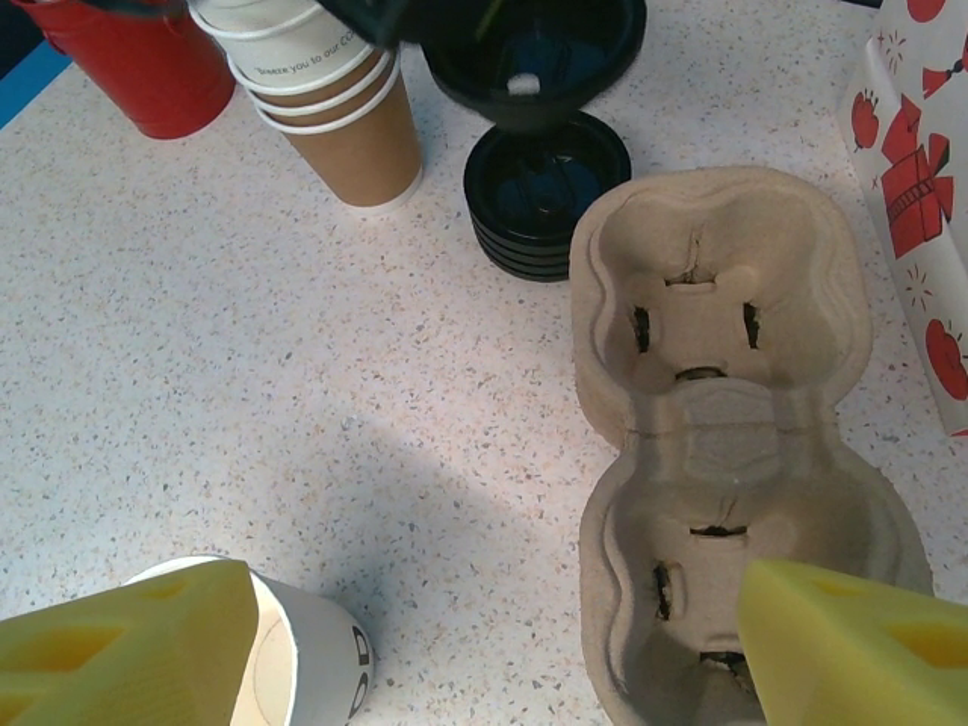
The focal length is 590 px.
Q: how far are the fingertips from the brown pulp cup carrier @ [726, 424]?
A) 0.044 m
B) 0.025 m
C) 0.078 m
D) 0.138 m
D
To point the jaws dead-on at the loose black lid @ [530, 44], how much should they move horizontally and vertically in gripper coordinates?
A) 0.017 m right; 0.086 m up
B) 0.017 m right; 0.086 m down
A
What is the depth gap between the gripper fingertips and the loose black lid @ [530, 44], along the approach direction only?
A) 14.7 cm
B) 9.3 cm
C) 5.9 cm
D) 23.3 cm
D
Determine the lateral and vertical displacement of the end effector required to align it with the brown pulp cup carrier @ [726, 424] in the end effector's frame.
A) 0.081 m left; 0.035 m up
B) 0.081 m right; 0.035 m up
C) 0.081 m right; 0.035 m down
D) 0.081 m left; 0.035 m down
C
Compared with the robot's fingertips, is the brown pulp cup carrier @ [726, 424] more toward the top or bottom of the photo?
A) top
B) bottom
A
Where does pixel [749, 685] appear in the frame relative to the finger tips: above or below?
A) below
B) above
A
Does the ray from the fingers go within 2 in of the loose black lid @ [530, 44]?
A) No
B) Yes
A
